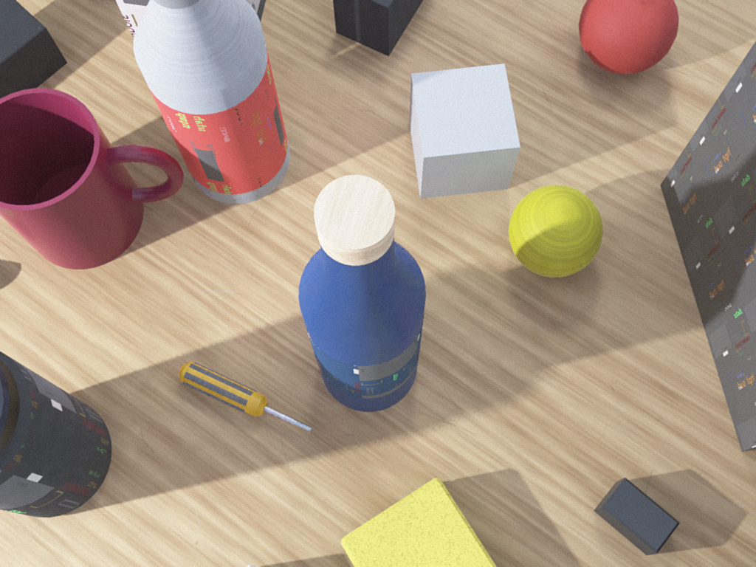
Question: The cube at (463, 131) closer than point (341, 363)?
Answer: no

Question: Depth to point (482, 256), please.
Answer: 56.7 centimeters or so.

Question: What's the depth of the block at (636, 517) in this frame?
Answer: Close to 48.9 centimeters.

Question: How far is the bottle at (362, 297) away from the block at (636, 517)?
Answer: 22.7 centimeters

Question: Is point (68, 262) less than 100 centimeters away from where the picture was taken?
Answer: yes

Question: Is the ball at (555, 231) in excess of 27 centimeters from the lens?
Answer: yes

